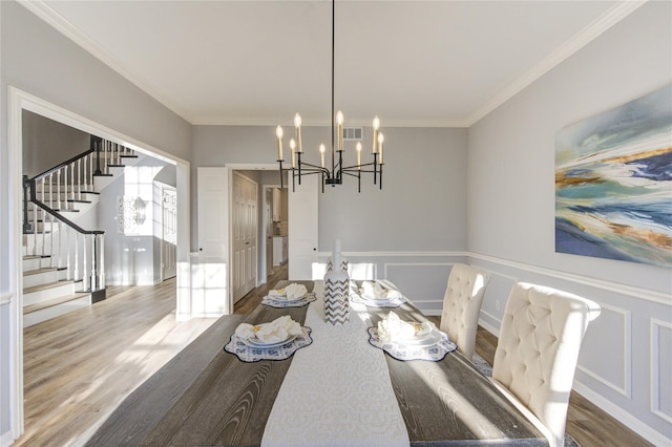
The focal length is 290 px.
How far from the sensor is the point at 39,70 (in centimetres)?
194

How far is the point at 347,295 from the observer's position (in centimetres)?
161

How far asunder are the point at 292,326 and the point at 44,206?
5410 mm

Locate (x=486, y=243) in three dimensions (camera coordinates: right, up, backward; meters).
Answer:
(1.89, -0.26, -3.62)

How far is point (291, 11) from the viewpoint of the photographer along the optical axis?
1971 millimetres

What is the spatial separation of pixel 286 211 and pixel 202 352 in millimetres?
8255

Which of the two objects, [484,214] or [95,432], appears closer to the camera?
[95,432]

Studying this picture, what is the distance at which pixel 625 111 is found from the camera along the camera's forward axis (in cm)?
189

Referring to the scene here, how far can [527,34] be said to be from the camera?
2.21 m

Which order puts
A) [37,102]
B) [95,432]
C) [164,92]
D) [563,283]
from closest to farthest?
[95,432], [37,102], [563,283], [164,92]

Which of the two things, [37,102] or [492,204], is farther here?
[492,204]

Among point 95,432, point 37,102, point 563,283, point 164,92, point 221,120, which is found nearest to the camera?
point 95,432

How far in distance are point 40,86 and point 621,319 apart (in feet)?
13.8

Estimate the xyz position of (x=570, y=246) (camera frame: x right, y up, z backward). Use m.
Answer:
(1.87, -0.18, -2.30)

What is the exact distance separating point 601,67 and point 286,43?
2350 millimetres

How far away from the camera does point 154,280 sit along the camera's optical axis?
236 inches

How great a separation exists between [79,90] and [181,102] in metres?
1.29

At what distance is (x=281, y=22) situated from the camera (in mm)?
2088

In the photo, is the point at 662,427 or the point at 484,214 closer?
the point at 662,427

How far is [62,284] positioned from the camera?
4336mm

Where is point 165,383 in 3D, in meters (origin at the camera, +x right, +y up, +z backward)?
(-0.88, -0.83, -1.50)

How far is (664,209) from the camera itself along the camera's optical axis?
1.67 meters

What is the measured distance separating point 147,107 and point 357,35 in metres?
2.41
